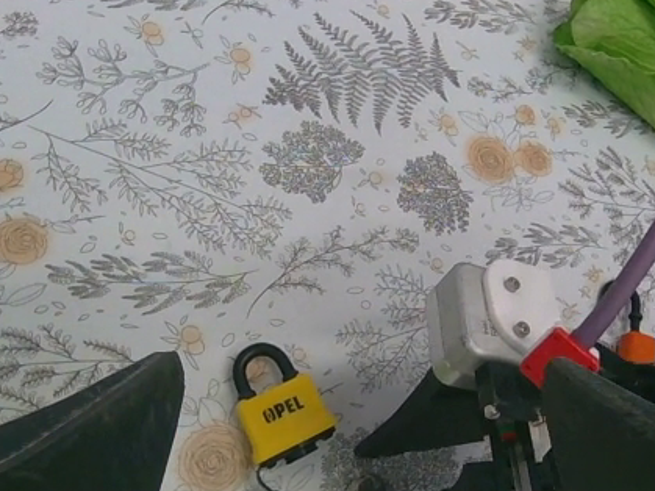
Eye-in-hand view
far object the spot at pixel (433,358) vs the spot at pixel (297,444): spot at pixel (297,444)
distance the spot at pixel (297,444) to the spot at pixel (33,196) (centimetres): 20
depth difference (the spot at pixel (486,149) farther than the spot at pixel (247,193)) (centimetres): 7
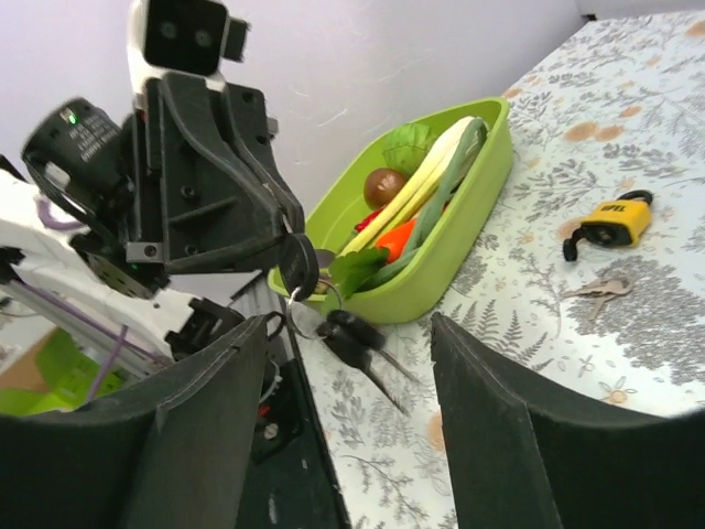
far object the spot at pixel (548,170) vs the spot at pixel (414,375): spot at pixel (548,170)
distance the spot at pixel (503,207) to the spot at pixel (203,490) (centimetres): 51
depth difference (the spot at pixel (503,207) farther than the spot at pixel (203,490)) (centimetres): 44
